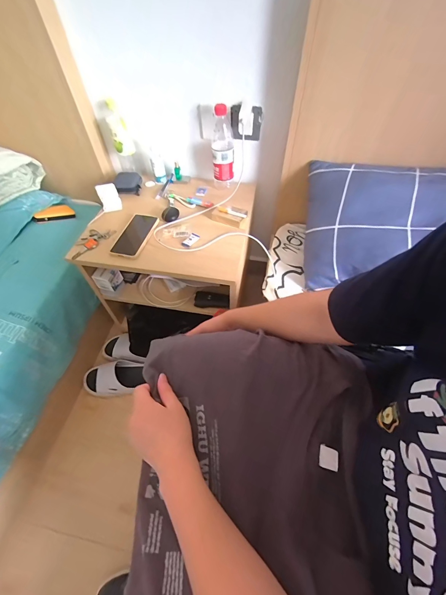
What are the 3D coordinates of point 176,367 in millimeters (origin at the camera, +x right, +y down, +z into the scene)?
(-71, 107, 399)

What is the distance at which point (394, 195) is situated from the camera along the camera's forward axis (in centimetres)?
64.1

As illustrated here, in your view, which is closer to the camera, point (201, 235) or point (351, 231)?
point (351, 231)

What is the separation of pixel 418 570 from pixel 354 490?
0.327 feet

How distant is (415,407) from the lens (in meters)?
0.236

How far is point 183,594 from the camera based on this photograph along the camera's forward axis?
11.17 inches

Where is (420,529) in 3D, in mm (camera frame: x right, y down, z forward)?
(175, 205, 233)

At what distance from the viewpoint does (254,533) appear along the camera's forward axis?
0.987ft

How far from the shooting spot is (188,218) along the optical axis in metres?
0.755

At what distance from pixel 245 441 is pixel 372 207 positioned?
610mm

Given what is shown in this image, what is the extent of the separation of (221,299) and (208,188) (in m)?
0.367

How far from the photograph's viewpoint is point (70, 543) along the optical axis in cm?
68.9

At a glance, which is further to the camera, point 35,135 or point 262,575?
point 35,135

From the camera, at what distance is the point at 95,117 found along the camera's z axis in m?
0.820

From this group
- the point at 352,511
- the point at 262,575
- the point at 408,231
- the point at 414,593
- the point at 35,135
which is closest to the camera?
the point at 414,593

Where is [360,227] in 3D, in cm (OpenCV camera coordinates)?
(33.0, -16.8, 63.0)

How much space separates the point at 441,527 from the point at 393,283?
0.210 m

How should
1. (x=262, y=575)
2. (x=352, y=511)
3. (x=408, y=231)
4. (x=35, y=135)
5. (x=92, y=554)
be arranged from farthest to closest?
1. (x=35, y=135)
2. (x=92, y=554)
3. (x=408, y=231)
4. (x=352, y=511)
5. (x=262, y=575)

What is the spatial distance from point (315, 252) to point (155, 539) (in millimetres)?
637

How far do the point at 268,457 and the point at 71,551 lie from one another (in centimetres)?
71.1

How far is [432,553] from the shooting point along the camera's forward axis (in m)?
0.218

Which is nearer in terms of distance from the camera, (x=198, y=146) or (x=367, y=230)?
(x=367, y=230)

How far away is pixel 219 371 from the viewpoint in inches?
15.57
